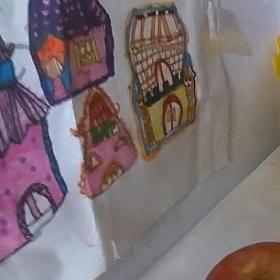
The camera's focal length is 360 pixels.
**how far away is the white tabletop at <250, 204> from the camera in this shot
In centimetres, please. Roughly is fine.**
30 cm

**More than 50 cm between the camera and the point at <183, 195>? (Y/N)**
N

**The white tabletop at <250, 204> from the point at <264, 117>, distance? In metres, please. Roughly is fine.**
0.14 m

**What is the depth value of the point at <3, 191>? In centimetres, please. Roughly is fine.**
16 cm

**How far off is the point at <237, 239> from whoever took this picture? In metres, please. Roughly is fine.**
0.26 m

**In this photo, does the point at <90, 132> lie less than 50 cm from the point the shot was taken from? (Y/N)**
Y

